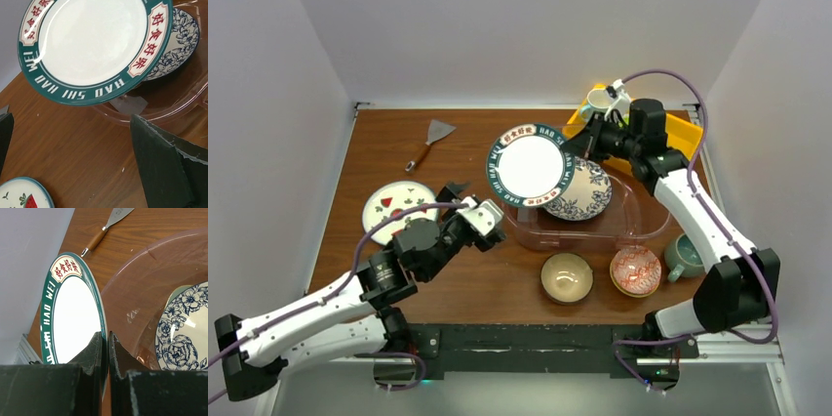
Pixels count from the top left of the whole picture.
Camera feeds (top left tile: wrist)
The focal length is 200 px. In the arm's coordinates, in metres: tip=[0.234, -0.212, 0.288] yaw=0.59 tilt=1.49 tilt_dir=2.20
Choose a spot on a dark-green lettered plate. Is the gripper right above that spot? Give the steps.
Dark-green lettered plate: pixel (94, 32)
Spot straight below the gripper: (150, 184)
Gap right in the image ≈ 0.007 m (measured in the arm's xy plane; from this camera angle, the point appears left of the landing spot)
Gap up in the image ≈ 0.140 m
Image right, in the arm's axes = (cos(yaw), sin(yaw)) = (cos(0.59), sin(0.59)) = (0.831, 0.556)
Image up, in the arm's axes = (-sin(yaw), cos(yaw)) = (-0.556, 0.831)
Move = gap right * image right + gap up * image up = 0.007 * (0.831, 0.556) + 0.140 * (-0.556, 0.831) = (-0.072, 0.120) m
New position = tip + move = (0.234, -0.212) + (-0.072, 0.120) = (0.162, -0.092) m
Length of the move = sqrt((-0.072)^2 + 0.120^2) = 0.140 m
Lined up (within 0.02 m)? 0.140 >= 0.02, so no
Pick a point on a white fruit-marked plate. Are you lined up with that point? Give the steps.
White fruit-marked plate: pixel (19, 197)
Spot straight below the gripper: (150, 184)
Gap right in the image ≈ -0.268 m
Gap up in the image ≈ -0.007 m
Image right, in the arm's axes = (cos(yaw), sin(yaw)) = (cos(0.59), sin(0.59)) = (0.831, 0.556)
Image up, in the arm's axes = (-sin(yaw), cos(yaw)) = (-0.556, 0.831)
Move = gap right * image right + gap up * image up = -0.268 * (0.831, 0.556) + (-0.007) * (-0.556, 0.831) = (-0.219, -0.155) m
New position = tip + move = (0.234, -0.212) + (-0.219, -0.155) = (0.015, -0.367) m
Length of the move = sqrt((-0.219)^2 + (-0.155)^2) = 0.268 m
Lined up (within 0.02 m)? 0.268 >= 0.02, so no
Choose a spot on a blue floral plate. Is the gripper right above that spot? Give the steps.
Blue floral plate: pixel (175, 43)
Spot straight below the gripper: (150, 184)
Gap right in the image ≈ 0.115 m
Gap up in the image ≈ 0.253 m
Image right, in the arm's axes = (cos(yaw), sin(yaw)) = (cos(0.59), sin(0.59)) = (0.831, 0.556)
Image up, in the arm's axes = (-sin(yaw), cos(yaw)) = (-0.556, 0.831)
Move = gap right * image right + gap up * image up = 0.115 * (0.831, 0.556) + 0.253 * (-0.556, 0.831) = (-0.045, 0.274) m
New position = tip + move = (0.234, -0.212) + (-0.045, 0.274) = (0.189, 0.062) m
Length of the move = sqrt((-0.045)^2 + 0.274^2) = 0.278 m
Lined up (within 0.02 m)? 0.278 >= 0.02, so no
